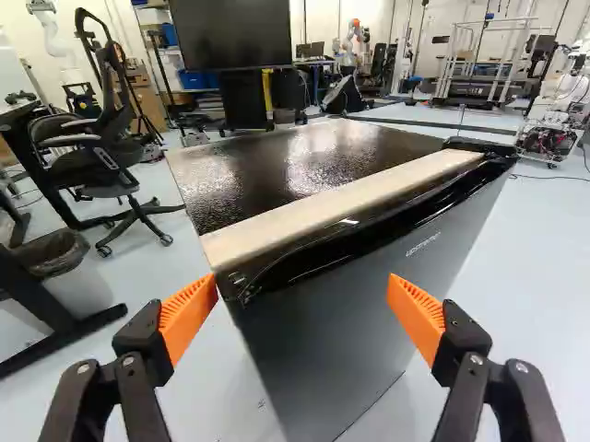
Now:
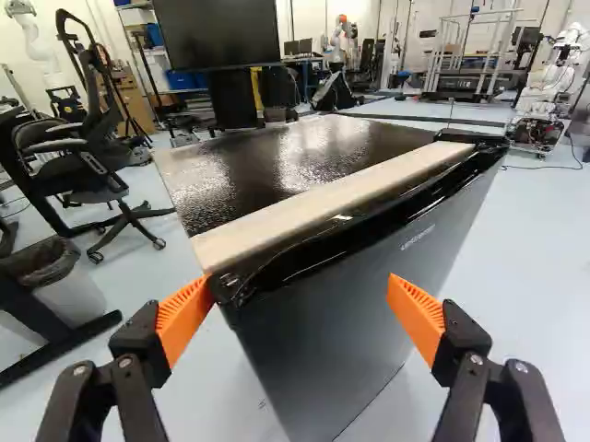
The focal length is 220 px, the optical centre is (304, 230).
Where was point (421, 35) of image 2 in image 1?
[434, 40]
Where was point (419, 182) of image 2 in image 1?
[426, 190]
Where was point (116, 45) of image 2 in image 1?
[132, 44]
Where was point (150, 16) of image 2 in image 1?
[166, 16]
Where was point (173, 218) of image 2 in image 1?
[182, 215]
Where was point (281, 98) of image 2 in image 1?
[291, 101]
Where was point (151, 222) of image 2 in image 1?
[160, 218]
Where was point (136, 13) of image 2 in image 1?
[152, 13]
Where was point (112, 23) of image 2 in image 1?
[129, 22]
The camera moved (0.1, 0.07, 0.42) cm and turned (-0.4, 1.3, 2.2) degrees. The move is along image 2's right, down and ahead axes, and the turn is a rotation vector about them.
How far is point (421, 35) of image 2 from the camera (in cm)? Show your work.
In image 1: (434, 40)
Lens distortion: small
Without the rotation = (434, 40) rotated by (0.4, -1.3, -2.2) degrees = (421, 35)
Shift in x = 421 − 421 = 0 px, too small to triangulate
Depth by eye ≈ 728.4 cm
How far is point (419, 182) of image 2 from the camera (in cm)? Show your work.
In image 1: (426, 190)
Lens distortion: small
Without the rotation = (426, 190) rotated by (0.4, -1.3, -2.2) degrees = (418, 184)
Shift in y = 184 − 182 = 2 px, too small to triangulate
Depth by eye ≈ 27.1 cm
